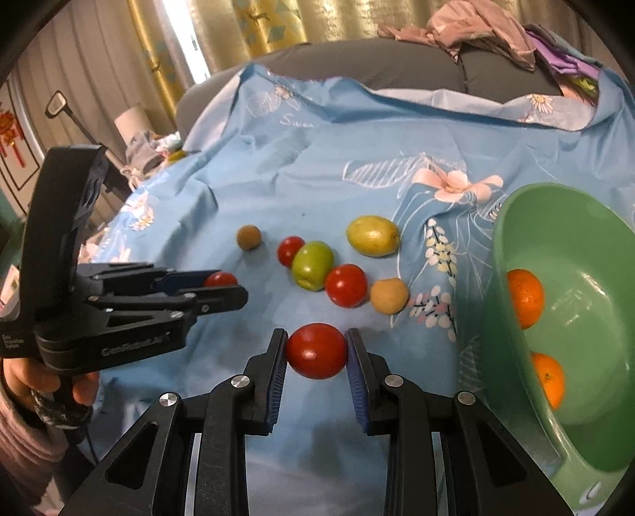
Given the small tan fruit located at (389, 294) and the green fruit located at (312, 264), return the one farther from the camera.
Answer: The green fruit.
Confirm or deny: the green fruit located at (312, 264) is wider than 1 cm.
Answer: Yep.
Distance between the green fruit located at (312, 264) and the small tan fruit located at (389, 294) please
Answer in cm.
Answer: About 6.1 cm.
